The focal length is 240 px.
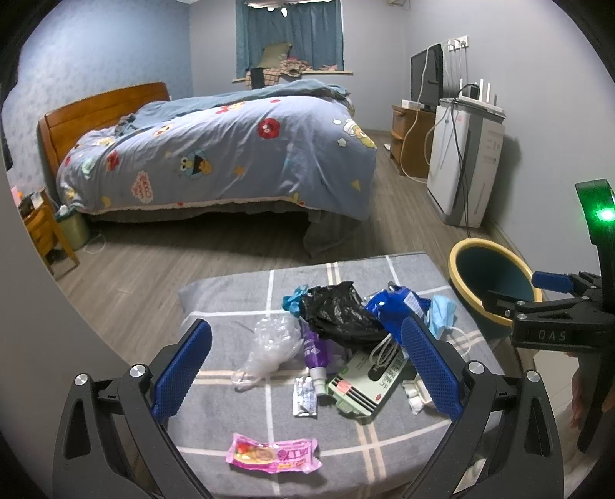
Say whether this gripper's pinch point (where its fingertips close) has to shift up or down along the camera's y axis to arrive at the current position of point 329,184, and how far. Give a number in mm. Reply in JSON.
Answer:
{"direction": "up", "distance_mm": 249}

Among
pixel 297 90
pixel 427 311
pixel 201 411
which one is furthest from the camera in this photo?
pixel 297 90

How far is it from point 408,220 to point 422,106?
36.56 inches

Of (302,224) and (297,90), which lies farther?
(302,224)

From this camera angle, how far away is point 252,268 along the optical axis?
0.835 metres

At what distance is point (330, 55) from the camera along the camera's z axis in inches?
93.86

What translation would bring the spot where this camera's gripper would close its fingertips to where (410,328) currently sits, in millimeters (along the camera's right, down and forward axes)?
(50, 1, -28)

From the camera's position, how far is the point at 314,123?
666mm

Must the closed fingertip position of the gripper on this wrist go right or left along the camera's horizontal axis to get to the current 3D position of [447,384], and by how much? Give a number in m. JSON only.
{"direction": "right", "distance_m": 0.051}

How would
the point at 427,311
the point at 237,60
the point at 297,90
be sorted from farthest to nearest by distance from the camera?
the point at 237,60 > the point at 297,90 > the point at 427,311

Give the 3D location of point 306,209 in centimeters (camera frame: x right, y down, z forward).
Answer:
(-0.4, -15.2, 80.4)

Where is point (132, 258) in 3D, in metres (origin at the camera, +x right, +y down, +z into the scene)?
(-0.837, 0.021, 0.904)

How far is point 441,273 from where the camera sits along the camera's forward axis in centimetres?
44.6

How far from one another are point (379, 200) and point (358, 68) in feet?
7.794

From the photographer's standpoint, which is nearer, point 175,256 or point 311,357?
point 311,357

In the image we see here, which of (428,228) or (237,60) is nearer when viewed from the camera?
(428,228)

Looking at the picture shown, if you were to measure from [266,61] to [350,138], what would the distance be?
10.430 feet

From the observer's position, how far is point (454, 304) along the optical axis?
0.350m

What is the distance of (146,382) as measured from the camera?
60 mm

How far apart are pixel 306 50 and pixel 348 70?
793 millimetres

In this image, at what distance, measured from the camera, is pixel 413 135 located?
1345mm

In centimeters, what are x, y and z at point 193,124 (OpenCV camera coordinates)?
(-44.9, -50.5, 74.8)

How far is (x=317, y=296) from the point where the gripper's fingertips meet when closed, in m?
0.196

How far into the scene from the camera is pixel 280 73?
7.975 feet

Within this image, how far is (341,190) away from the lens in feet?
2.371

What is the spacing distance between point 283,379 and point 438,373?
0.925 feet

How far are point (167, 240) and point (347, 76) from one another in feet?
9.519
